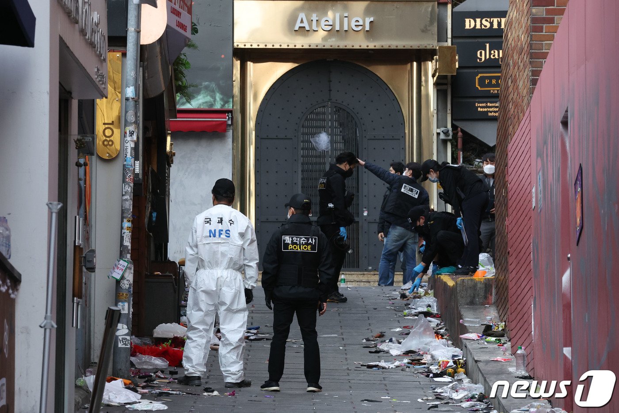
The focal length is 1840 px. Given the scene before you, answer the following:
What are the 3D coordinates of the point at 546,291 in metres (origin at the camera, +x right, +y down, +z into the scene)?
(1.92, 0.68, 14.84)

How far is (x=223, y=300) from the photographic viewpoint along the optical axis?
680 inches

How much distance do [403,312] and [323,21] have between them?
13.7 m

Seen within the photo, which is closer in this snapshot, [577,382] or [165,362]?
[577,382]

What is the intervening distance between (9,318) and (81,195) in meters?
5.46

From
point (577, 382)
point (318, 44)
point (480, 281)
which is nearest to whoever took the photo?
point (577, 382)

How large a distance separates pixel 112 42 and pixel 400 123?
20533 mm

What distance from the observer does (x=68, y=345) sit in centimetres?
1302

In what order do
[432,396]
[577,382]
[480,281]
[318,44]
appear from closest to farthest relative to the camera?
[577,382] → [432,396] → [480,281] → [318,44]

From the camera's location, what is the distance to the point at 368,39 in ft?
126

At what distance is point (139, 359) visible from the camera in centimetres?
1894

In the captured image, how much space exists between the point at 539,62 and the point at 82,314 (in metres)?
4.87

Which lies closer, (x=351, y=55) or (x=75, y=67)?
(x=75, y=67)

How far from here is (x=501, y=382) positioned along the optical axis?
48.6 feet

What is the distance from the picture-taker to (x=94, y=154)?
16500 mm

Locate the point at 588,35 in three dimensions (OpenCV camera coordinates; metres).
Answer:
(1.61, -0.98, 10.59)

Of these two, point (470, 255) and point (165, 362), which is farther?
point (470, 255)

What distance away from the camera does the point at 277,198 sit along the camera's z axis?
38.8 meters

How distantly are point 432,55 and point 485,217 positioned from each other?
532 inches

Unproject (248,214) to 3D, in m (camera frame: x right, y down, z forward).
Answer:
(-1.27, 0.18, 38.41)

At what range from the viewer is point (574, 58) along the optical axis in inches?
464

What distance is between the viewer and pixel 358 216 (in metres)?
38.7

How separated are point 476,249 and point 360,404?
22.8ft
